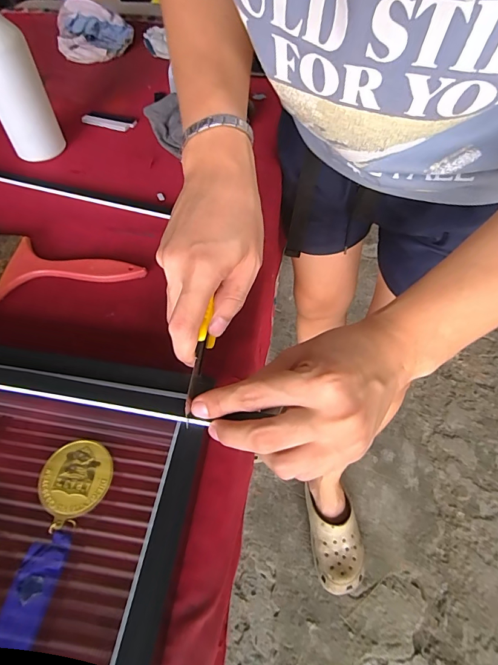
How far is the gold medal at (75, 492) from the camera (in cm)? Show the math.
Opposite edges: (74, 440), (74, 525)
True span ≈ 5.8 cm
Apparent span = 525 - 440 = 85 px
Focal length ≈ 380 px
Distance = focal length * true span / apparent span = 380 * 5.8 / 85 = 25.9 cm
